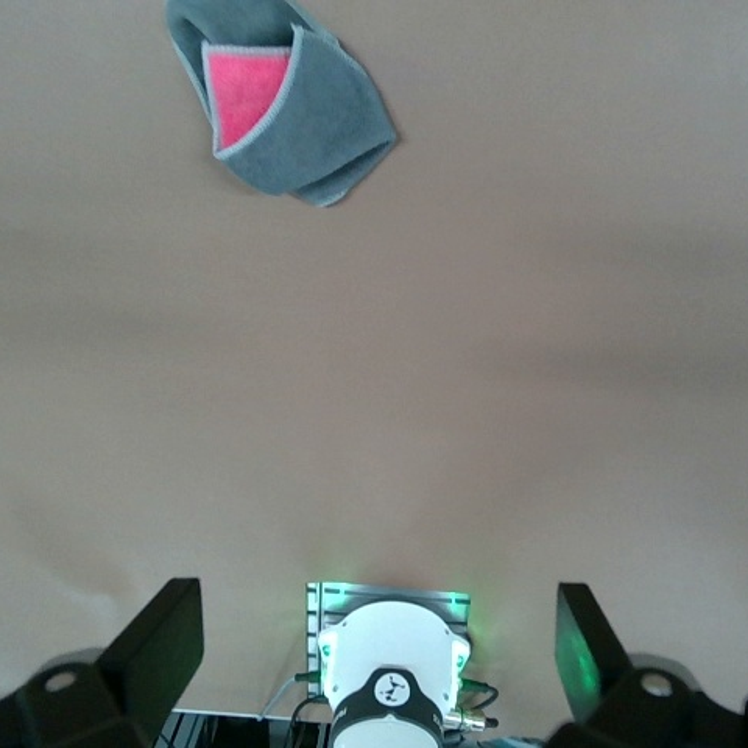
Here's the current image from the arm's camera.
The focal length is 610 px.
Operator: Left or right of the gripper: the towel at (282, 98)? Answer in a sentence.
Robot: Pretty sure it's left.
Operator: What distance along the pointing axis separates the jaws from the towel? Tell me briefly.
Robot: 288mm more.
